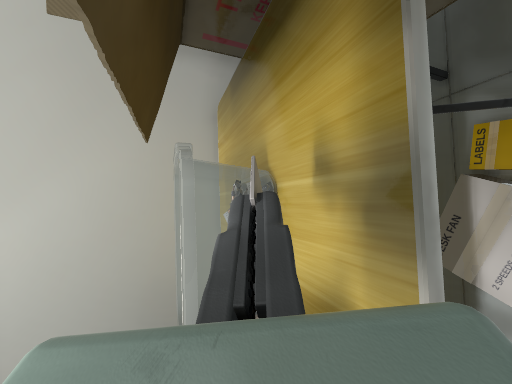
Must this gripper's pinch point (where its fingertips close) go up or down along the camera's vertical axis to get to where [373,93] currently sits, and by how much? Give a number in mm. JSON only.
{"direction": "up", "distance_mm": 62}

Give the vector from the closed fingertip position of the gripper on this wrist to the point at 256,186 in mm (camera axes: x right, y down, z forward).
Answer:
(0, 2, -20)

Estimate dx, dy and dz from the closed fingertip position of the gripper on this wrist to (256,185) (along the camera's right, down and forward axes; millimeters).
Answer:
(0, 2, -19)

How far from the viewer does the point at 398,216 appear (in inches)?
5.15

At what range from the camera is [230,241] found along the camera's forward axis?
80 mm

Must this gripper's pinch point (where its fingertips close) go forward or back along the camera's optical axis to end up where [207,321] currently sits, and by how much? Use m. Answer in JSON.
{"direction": "back", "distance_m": 0.079}

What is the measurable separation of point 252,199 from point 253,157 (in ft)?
0.143

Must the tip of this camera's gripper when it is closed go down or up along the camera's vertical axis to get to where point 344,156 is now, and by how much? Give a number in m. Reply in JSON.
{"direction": "up", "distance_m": 0.023}

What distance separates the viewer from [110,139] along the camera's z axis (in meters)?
0.516

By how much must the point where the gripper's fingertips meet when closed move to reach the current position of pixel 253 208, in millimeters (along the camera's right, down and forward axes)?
(-2, 13, -33)

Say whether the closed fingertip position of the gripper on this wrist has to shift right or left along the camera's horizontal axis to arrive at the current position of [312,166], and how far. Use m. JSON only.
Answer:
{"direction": "right", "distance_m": 0.054}

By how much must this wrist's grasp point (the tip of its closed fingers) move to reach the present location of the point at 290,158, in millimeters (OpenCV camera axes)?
(39, -33, 109)

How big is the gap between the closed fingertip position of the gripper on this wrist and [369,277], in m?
0.104

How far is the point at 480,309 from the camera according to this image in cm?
61.8

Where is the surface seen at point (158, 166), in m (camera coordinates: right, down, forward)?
(-0.253, -0.066, 0.554)

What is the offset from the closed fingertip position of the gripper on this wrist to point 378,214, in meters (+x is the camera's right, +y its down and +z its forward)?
(0.081, 0.020, 0.008)

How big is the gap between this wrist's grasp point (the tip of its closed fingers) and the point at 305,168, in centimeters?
9.8

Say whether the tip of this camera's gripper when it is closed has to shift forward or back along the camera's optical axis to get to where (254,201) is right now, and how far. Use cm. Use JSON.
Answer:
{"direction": "back", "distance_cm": 3.5}
